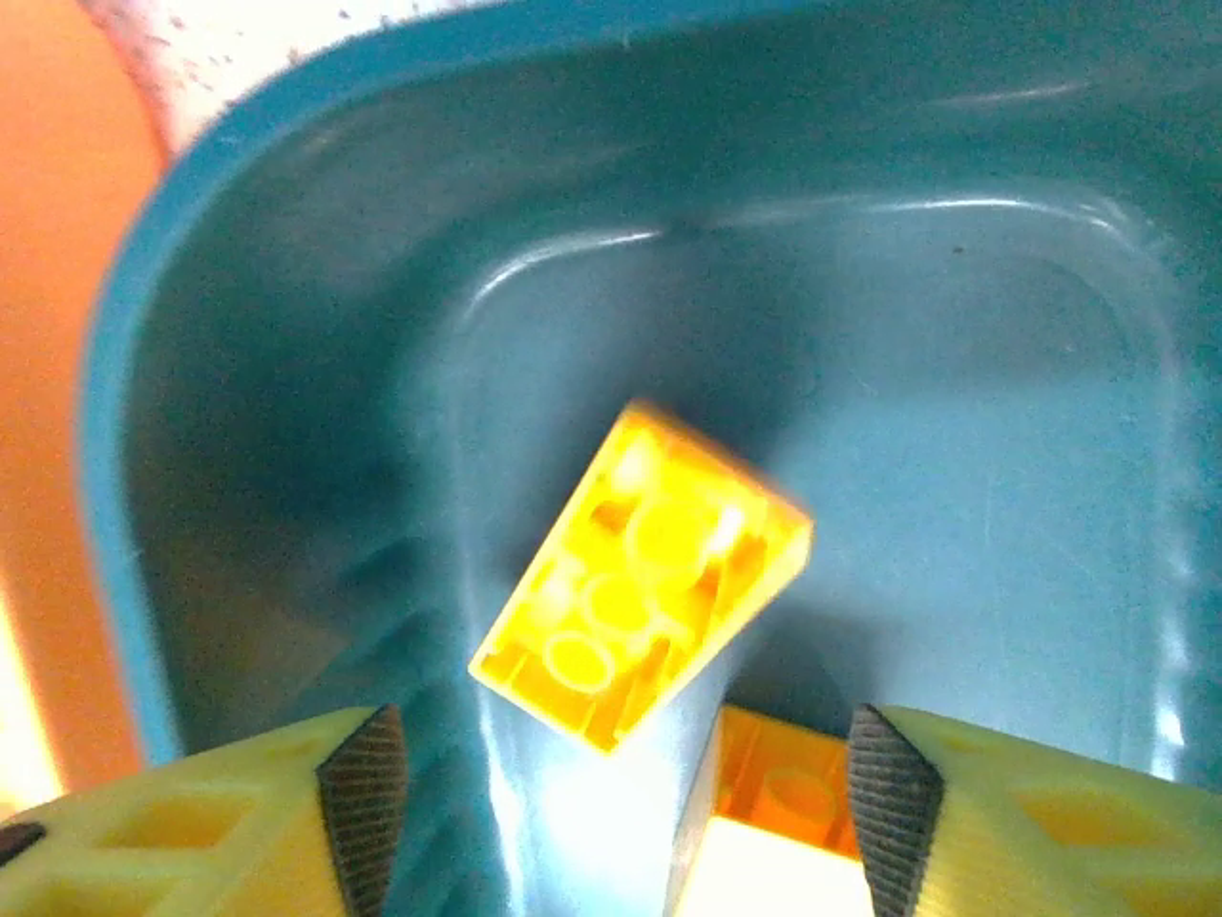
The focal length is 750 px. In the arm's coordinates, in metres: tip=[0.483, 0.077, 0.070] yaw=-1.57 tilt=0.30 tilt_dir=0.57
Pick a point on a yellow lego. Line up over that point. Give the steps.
Yellow lego: at (640, 575)
Where the gripper would land: (653, 640)
Gap right in the image ≈ -0.002 m
Gap up in the image ≈ 0.011 m
Image right, in the arm's axes = (cos(yaw), sin(yaw)) = (cos(-1.57), sin(-1.57)) = (0.001, -1.000)
Image up, in the arm's axes = (-sin(yaw), cos(yaw)) = (1.000, 0.001)
Move = gap right × image right + gap up × image up = -0.002 × (0.001, -1.000) + 0.011 × (1.000, 0.001) = (0.011, 0.002) m
Target = tip + move = (0.483, 0.077) + (0.011, 0.002) = (0.494, 0.079) m
Distance to move = √(0.011² + 0.002²) = 0.011 m
Lined up to begin with (within 0.02 m)? 0.011 < 0.02, so yes
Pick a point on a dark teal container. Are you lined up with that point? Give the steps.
Dark teal container: at (270, 383)
Where the gripper would land: (653, 640)
Gap right in the image ≈ -0.051 m
Gap up in the image ≈ 0.043 m
Image right, in the arm's axes = (cos(yaw), sin(yaw)) = (cos(-1.57), sin(-1.57)) = (0.001, -1.000)
Image up, in the arm's axes = (-sin(yaw), cos(yaw)) = (1.000, 0.001)
Move = gap right × image right + gap up × image up = -0.051 × (0.001, -1.000) + 0.043 × (1.000, 0.001) = (0.043, 0.051) m
Target = tip + move = (0.483, 0.077) + (0.043, 0.051) = (0.526, 0.128) m
Distance to move = √(0.043² + 0.051²) = 0.067 m
Lined up (within 0.02 m)? 0.067 ≥ 0.02, so no
